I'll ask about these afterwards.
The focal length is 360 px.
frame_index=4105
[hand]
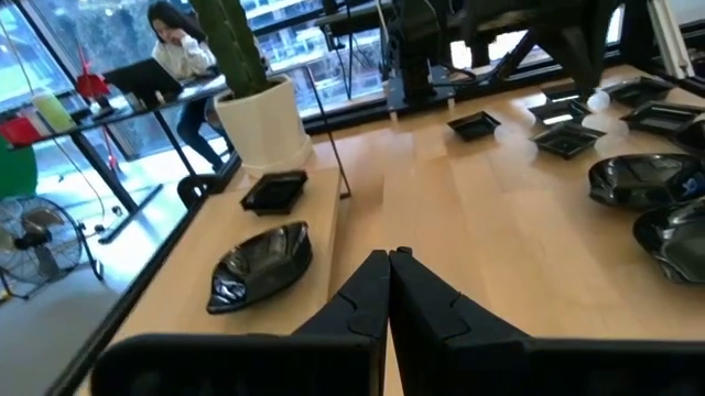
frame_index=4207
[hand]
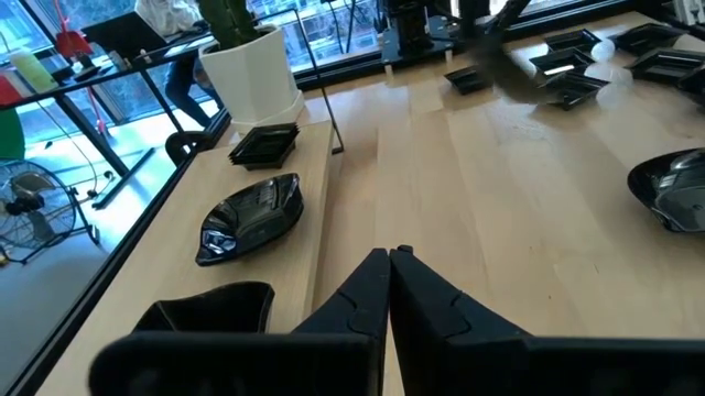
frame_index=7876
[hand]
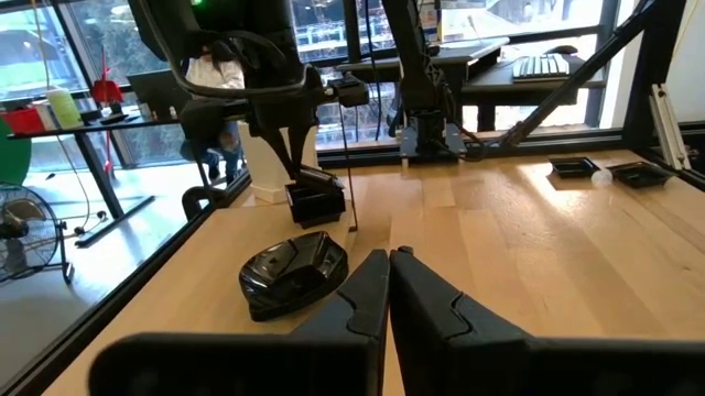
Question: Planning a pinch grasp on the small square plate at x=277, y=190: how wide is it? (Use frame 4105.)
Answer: The small square plate at x=277, y=190: about 2.6 inches.

